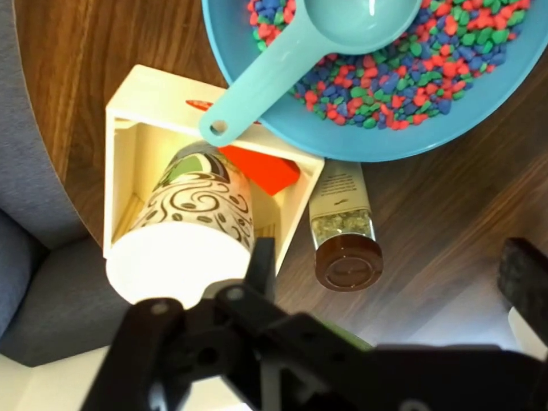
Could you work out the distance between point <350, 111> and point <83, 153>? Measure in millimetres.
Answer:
~213 millimetres
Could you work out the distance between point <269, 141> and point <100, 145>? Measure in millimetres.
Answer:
~148 millimetres
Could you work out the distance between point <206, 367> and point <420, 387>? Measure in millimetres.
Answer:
~62 millimetres
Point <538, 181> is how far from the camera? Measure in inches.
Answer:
~13.5 inches
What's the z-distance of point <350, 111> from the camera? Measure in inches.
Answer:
~10.1 inches
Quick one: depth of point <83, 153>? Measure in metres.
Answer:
~0.340 metres
